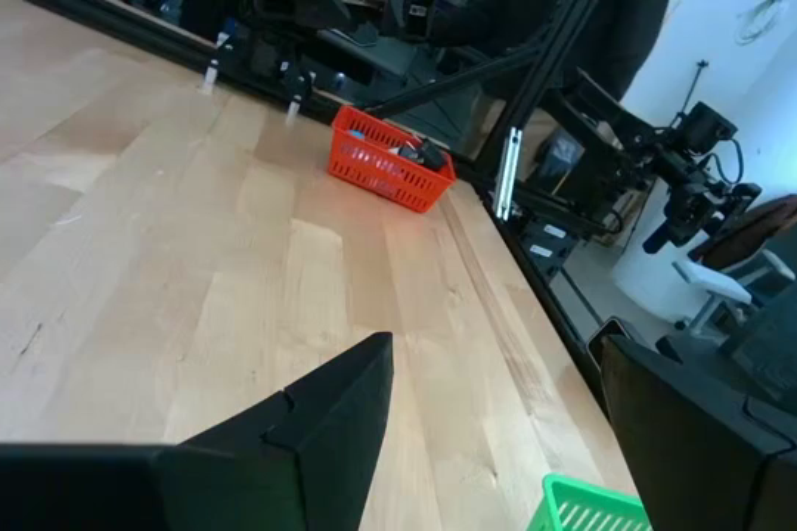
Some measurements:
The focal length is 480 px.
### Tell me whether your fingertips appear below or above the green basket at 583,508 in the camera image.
Above.

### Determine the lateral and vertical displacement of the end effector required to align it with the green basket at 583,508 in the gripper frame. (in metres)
0.057 m to the right, 0.143 m down.

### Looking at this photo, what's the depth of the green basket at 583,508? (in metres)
About 0.244 m.

